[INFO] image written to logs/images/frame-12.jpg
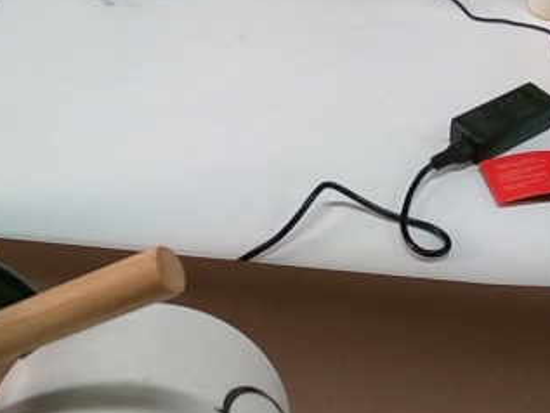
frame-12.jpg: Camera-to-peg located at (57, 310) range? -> About 0.133 metres from the camera.
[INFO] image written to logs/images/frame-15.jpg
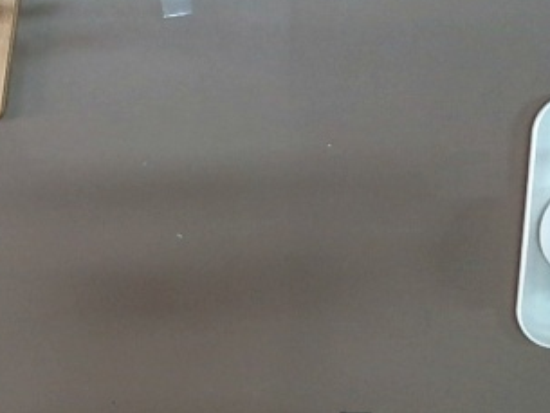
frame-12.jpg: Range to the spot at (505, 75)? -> Its depth is about 0.722 metres.
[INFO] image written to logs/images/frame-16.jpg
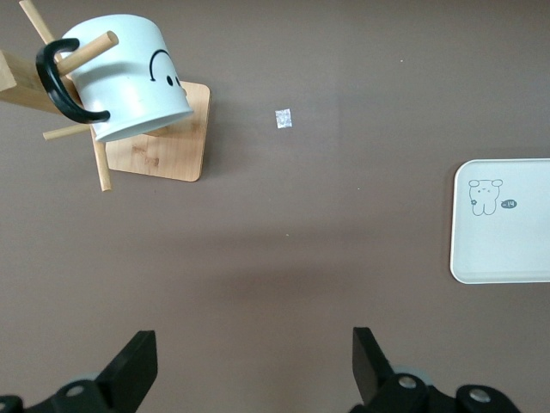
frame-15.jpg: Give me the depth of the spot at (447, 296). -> It's 0.629 metres away.
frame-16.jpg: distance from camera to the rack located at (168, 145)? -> Approximately 0.552 metres.
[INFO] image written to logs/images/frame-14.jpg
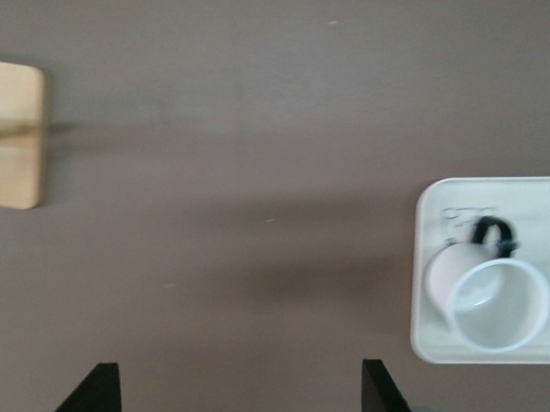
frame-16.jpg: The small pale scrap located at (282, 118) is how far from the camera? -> Roughly 0.558 metres from the viewpoint.
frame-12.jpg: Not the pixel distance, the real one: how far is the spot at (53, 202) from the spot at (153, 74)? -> They're about 0.211 metres apart.
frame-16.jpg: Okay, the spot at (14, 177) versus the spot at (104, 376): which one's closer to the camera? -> The spot at (104, 376).
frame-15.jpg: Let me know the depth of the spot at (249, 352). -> Somewhere near 0.621 metres.
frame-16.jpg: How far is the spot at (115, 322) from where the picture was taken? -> Estimated at 0.600 metres.
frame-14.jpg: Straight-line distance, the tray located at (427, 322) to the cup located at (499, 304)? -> Close to 0.083 metres.
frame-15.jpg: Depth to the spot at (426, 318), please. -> I'd say 0.631 metres.
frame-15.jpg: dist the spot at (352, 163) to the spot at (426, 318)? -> Roughly 0.152 metres in a straight line.
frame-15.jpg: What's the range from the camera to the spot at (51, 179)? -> Around 0.571 metres.
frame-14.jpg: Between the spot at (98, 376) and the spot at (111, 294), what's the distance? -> ~0.385 metres
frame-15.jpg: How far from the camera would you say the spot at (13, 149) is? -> Depth: 0.562 metres.
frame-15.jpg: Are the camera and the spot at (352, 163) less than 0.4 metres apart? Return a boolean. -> false
